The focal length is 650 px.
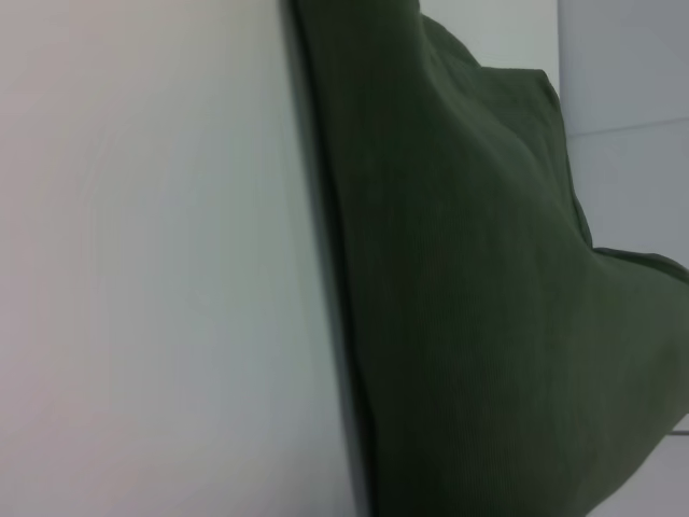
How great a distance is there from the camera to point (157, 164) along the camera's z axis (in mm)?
117

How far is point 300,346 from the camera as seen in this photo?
159mm

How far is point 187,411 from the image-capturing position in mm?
118

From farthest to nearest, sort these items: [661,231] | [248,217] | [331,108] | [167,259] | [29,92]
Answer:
1. [661,231]
2. [331,108]
3. [248,217]
4. [167,259]
5. [29,92]

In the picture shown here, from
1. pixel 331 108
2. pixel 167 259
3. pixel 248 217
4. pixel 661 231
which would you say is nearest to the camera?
pixel 167 259

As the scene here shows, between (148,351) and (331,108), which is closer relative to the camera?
(148,351)

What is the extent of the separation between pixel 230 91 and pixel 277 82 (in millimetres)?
23

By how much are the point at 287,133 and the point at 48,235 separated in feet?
0.263

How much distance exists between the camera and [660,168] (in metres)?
0.793

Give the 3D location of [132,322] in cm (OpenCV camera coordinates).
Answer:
(-3.3, 1.0, 10.8)

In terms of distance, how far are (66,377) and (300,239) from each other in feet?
0.259

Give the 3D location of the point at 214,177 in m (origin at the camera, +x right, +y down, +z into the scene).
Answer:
(-0.025, -0.017, 0.133)

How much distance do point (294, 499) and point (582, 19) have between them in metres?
0.926

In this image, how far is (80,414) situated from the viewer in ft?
0.316

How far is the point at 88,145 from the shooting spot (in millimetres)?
103

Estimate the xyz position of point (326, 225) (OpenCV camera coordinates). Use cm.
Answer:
(-0.3, -1.0, 17.9)

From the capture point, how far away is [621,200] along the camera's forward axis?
2.620 feet

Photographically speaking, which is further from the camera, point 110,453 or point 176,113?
point 176,113

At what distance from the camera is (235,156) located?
14.1 centimetres

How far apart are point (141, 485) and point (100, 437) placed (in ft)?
0.040

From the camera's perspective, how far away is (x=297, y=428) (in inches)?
6.05

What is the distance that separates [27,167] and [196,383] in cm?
4.9
